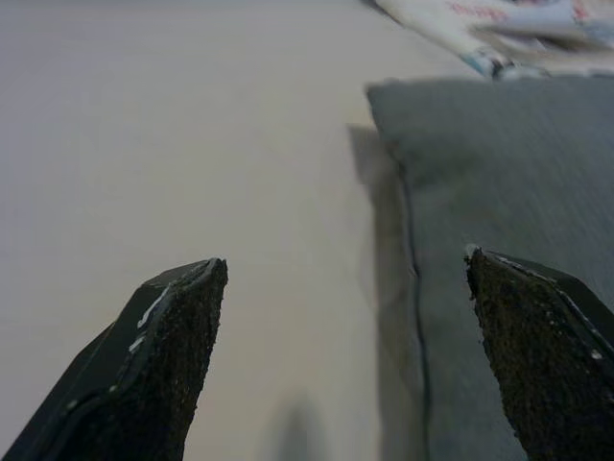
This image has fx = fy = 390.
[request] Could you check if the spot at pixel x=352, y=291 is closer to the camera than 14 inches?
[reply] yep
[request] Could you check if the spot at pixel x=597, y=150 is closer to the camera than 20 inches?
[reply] yep
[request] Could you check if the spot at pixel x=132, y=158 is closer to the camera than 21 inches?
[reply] yep
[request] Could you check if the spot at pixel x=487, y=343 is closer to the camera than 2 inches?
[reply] nope
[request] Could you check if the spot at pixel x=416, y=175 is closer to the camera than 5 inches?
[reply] nope
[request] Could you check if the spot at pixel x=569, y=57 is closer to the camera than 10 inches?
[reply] nope
